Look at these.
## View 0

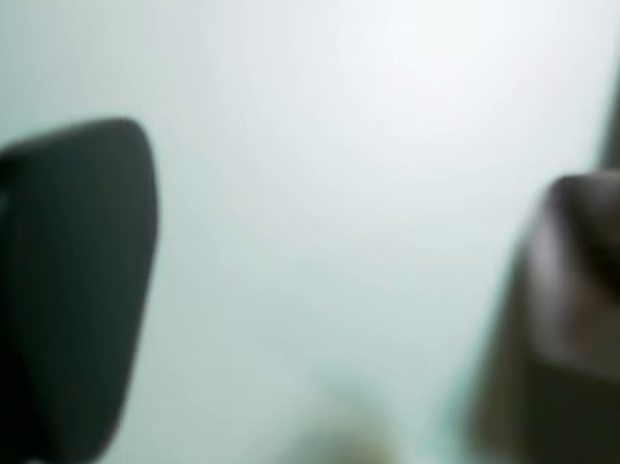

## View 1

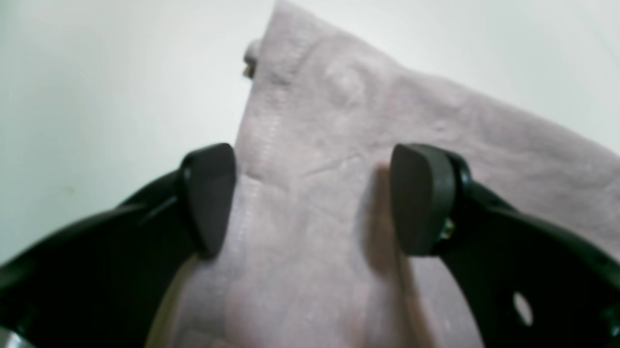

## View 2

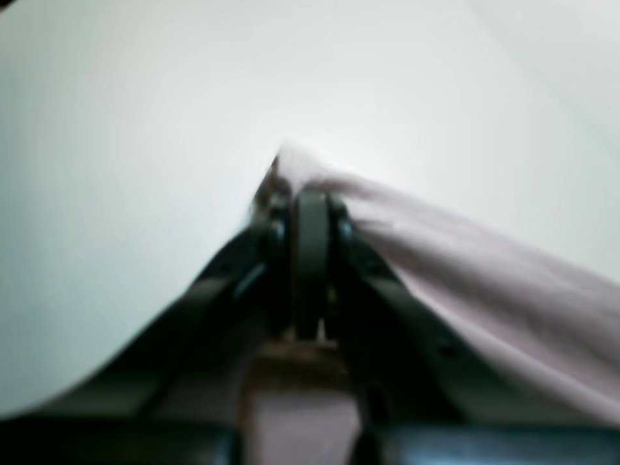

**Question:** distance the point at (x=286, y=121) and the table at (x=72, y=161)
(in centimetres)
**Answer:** Around 12.6cm

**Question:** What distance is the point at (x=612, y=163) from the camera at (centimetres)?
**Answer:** Around 28.4cm

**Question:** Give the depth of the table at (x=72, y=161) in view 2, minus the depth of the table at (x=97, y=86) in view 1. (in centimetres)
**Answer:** 6.6cm

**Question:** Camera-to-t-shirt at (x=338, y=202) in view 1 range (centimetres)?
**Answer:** Around 12.0cm

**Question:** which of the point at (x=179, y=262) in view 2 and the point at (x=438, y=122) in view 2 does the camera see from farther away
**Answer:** The point at (x=438, y=122) in view 2

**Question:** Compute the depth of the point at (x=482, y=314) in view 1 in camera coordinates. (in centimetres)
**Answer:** Around 6.8cm

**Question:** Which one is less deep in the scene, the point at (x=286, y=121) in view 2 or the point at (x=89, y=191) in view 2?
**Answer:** The point at (x=89, y=191) in view 2

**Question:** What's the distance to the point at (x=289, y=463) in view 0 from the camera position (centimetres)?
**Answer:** Around 18.7cm

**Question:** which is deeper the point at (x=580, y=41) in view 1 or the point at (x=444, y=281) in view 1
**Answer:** The point at (x=580, y=41) in view 1

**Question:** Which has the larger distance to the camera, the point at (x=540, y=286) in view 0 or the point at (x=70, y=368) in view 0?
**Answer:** The point at (x=540, y=286) in view 0

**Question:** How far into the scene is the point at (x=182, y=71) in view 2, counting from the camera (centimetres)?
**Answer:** Around 23.2cm

